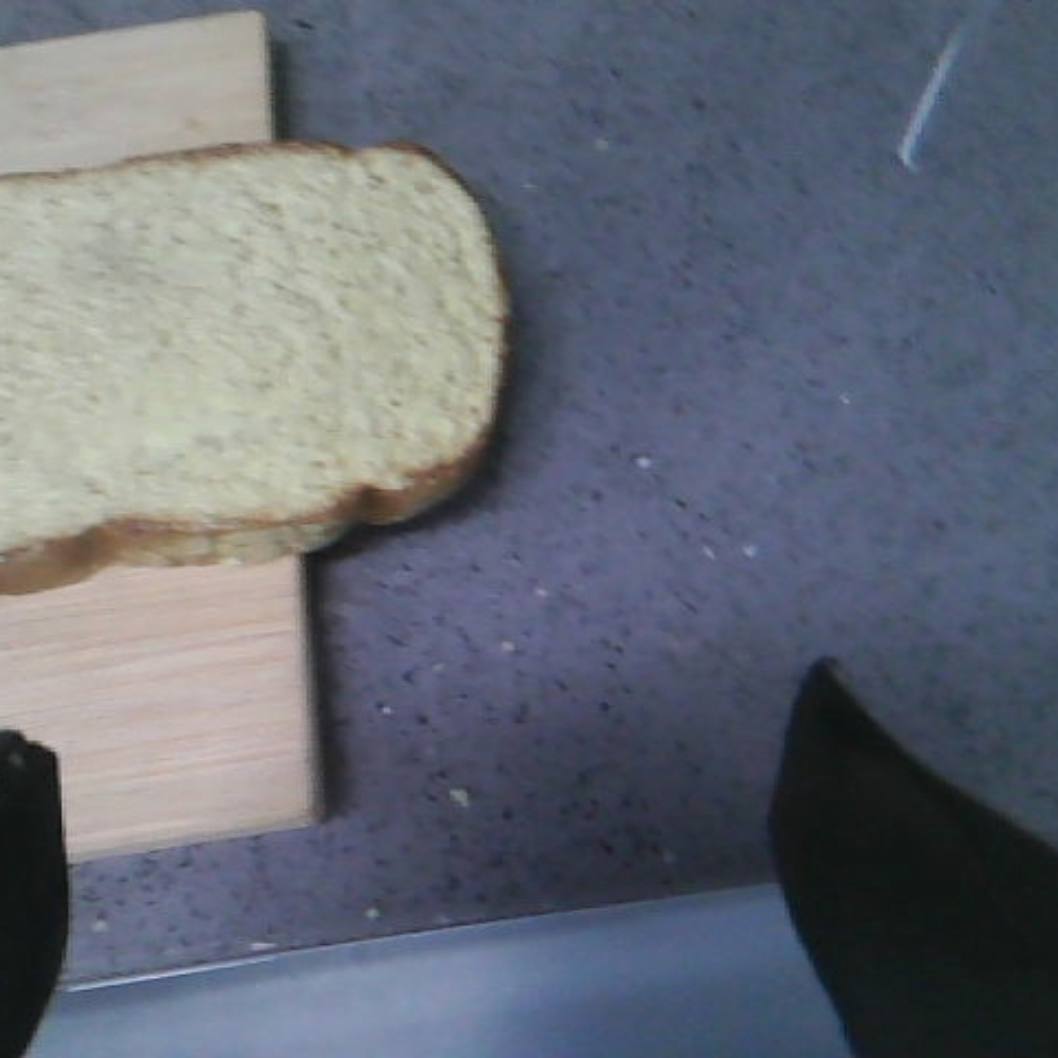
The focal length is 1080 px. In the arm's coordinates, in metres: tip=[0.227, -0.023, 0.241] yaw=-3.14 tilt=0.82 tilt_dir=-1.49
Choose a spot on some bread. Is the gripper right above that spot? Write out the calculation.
Bread: at (223, 353)
Going straight down, the gripper lands at: (470, 922)
Offset right in the picture ≈ -0.052 m
Offset up in the picture ≈ 0.124 m
Picture right, in the arm's axes = (cos(yaw), sin(yaw)) = (cos(-3.14), sin(-3.14)) = (-1.000, -0.002)
Picture up, in the arm's axes = (-sin(yaw), cos(yaw)) = (0.002, -1.000)
Move = offset right × picture right + offset up × picture up = -0.052 × (-1.000, -0.002) + 0.124 × (0.002, -1.000) = (0.052, -0.124) m
Goal = tip + move = (0.227, -0.023) + (0.052, -0.124) = (0.279, -0.147) m
Distance to move = √(0.052² + (-0.124)²) = 0.134 m
Lined up (within 0.02 m)? 0.134 ≥ 0.02, so no
